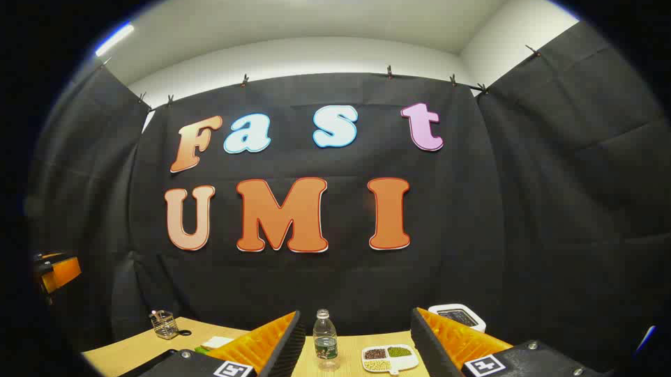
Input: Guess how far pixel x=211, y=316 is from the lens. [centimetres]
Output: 66.8 cm.
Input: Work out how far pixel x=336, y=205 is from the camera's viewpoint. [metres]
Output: 0.793 m.
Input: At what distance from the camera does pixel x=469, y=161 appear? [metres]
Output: 0.849 m.
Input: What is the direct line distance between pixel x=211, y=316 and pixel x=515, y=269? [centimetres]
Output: 131.1 cm.
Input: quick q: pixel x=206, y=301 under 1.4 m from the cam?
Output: Yep.
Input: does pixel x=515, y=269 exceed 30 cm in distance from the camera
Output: Yep.
